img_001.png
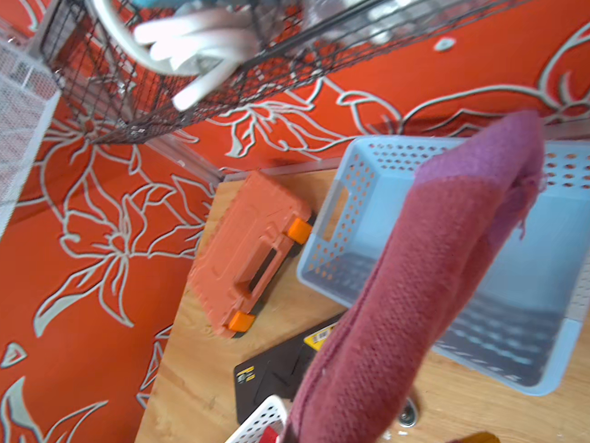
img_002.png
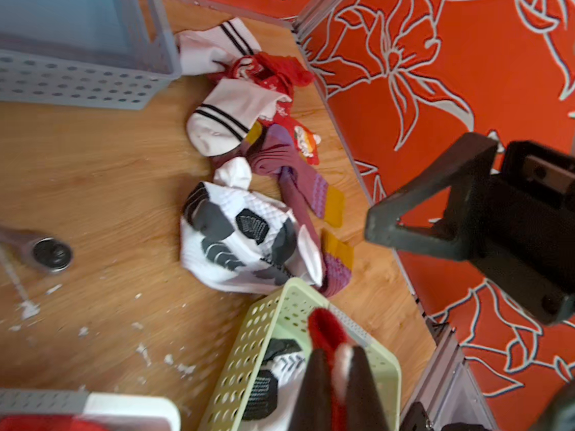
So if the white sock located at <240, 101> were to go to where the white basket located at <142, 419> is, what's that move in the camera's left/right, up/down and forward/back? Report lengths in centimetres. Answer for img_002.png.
left: 1cm, down: 26cm, back: 23cm
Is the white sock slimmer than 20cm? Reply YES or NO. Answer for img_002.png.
YES
